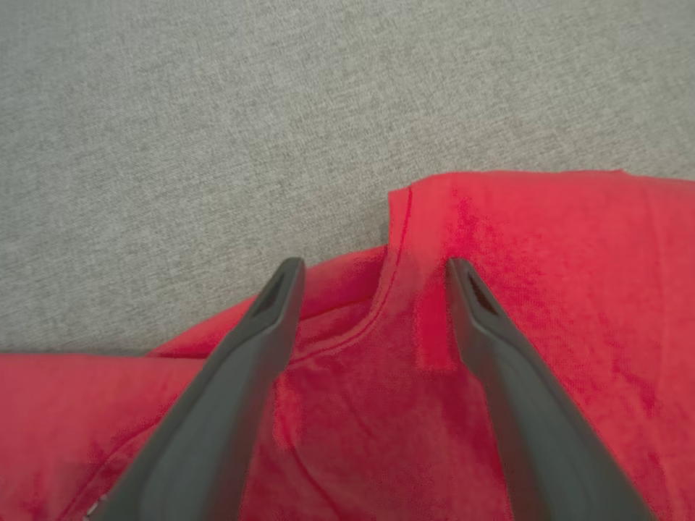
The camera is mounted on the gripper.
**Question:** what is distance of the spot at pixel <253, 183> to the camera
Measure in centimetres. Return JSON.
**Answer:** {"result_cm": 13.8}

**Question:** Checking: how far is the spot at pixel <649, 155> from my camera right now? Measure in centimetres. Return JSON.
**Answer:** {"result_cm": 13.5}

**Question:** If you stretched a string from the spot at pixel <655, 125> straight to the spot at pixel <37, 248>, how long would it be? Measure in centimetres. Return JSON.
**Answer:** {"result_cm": 25.4}

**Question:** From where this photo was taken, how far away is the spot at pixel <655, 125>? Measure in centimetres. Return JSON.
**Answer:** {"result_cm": 13.7}

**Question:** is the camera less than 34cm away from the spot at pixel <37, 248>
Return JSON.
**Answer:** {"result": true}

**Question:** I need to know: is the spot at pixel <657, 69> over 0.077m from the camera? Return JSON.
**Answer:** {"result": true}

